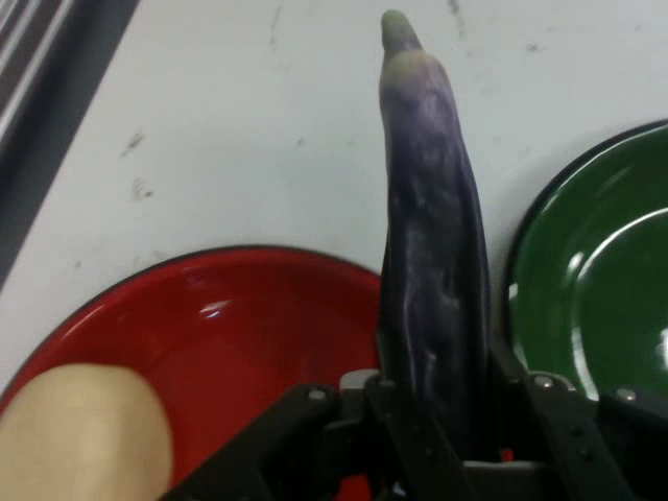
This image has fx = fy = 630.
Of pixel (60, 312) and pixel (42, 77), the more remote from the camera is pixel (42, 77).
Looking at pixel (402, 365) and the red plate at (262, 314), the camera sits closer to pixel (402, 365).
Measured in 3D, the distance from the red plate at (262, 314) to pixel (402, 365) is 0.168 m.
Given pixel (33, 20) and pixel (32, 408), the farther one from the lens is pixel (33, 20).
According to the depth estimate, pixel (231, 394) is 0.308 m from the camera.
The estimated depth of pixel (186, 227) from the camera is 0.357 m.
